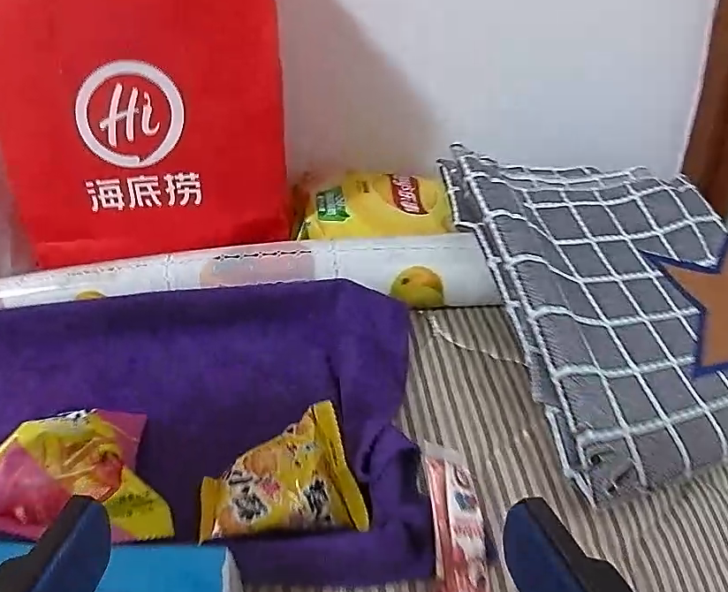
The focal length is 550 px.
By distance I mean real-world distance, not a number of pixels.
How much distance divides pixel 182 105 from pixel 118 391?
0.674ft

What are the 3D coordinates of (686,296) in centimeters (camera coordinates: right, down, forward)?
(26.7, -0.6, 39.3)

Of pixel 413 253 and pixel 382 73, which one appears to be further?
pixel 382 73

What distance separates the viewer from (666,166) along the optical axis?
1.826ft

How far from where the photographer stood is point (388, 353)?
351mm

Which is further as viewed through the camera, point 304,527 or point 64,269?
point 64,269

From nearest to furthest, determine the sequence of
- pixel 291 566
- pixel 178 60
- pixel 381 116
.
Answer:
pixel 291 566 → pixel 178 60 → pixel 381 116

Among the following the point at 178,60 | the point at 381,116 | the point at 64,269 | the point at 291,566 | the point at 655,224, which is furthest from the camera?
the point at 381,116

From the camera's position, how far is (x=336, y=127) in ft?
1.627

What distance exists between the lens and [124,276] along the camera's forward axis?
373 mm

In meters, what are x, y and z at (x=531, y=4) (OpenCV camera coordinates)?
(0.160, -0.273, 0.438)

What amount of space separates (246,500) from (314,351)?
0.151 m

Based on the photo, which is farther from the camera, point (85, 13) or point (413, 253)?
point (413, 253)

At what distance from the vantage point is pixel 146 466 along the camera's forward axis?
29.1cm

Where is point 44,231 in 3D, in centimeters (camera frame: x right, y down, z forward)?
(-26.7, -6.1, 40.1)

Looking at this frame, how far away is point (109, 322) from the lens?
1.209 ft

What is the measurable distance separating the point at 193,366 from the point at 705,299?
0.408 meters

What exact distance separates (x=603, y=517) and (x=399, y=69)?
39.8cm

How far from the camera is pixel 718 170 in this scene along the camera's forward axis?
513mm

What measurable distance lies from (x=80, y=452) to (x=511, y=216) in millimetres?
320

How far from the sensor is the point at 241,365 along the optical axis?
36.2 cm

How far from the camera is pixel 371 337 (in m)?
0.356

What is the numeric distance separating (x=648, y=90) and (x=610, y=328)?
31.1cm
